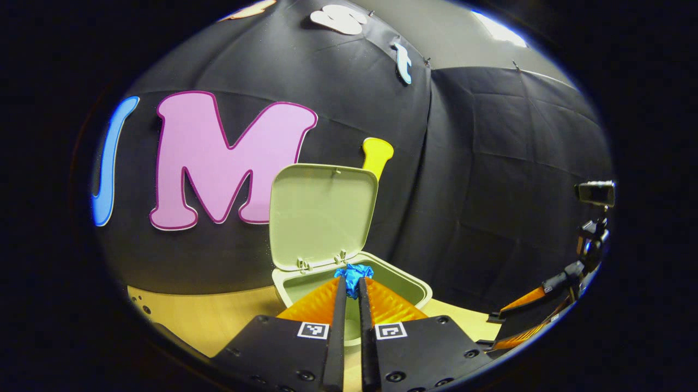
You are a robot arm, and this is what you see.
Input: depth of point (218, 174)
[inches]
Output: 9.6 inches
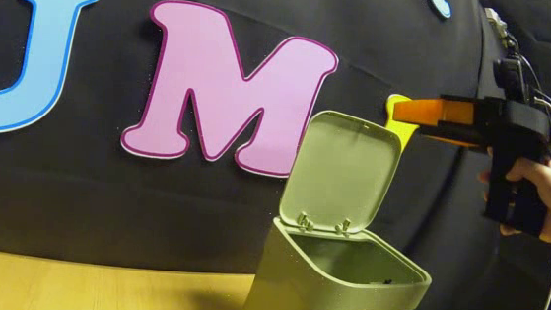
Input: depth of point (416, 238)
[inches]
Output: 37.9 inches
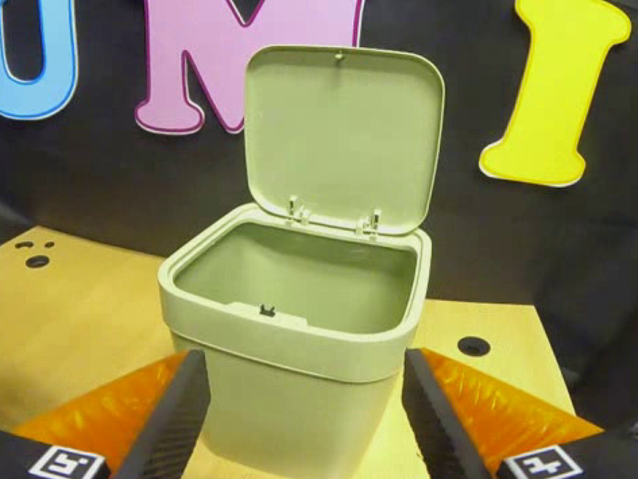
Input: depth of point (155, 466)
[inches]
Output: 3.5 inches
